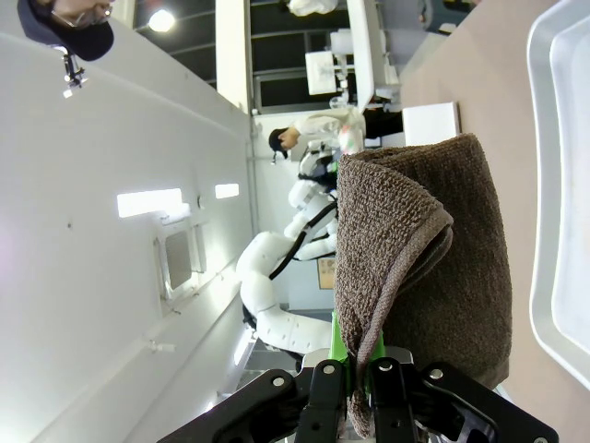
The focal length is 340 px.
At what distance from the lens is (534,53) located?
0.844 feet

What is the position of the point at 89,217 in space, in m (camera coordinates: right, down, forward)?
(-1.305, -0.095, 1.929)

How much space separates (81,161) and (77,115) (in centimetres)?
30.6

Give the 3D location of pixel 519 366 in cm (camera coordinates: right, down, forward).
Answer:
(31.4, 18.4, 35.8)

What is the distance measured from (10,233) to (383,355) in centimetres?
182.5

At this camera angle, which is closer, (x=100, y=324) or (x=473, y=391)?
(x=473, y=391)

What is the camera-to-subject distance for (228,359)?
4142mm

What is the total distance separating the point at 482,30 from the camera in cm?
38.7

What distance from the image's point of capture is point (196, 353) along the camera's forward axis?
3311 mm

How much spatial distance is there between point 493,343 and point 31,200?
196.5 centimetres

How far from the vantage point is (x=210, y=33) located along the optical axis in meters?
5.81

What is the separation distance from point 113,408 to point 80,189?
1495mm

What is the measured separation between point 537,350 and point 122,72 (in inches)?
113.46

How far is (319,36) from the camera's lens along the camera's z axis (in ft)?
19.72

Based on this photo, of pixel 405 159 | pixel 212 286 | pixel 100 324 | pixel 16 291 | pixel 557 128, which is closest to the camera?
pixel 405 159

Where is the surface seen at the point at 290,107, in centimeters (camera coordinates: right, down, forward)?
(1.4, -240.6, 622.2)

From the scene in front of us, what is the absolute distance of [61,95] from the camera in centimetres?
159.5

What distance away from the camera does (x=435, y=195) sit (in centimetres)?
13.2

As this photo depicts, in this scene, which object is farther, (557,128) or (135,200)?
(135,200)

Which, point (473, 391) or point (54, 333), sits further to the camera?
point (54, 333)

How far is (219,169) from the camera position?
4.50 meters

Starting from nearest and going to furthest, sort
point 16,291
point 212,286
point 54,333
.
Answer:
point 16,291, point 54,333, point 212,286

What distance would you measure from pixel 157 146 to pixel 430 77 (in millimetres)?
2688
